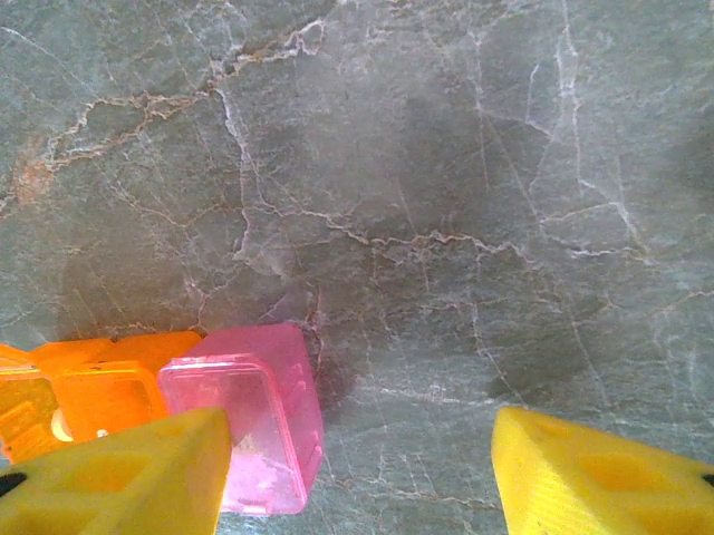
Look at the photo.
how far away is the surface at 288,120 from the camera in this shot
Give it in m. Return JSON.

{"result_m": 0.095}

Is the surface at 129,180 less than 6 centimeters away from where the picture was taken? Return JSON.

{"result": false}

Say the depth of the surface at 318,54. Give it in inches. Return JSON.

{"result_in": 3.5}

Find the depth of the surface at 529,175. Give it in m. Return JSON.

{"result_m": 0.087}

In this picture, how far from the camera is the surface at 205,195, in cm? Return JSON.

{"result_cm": 10.5}

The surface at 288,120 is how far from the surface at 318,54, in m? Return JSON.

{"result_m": 0.015}

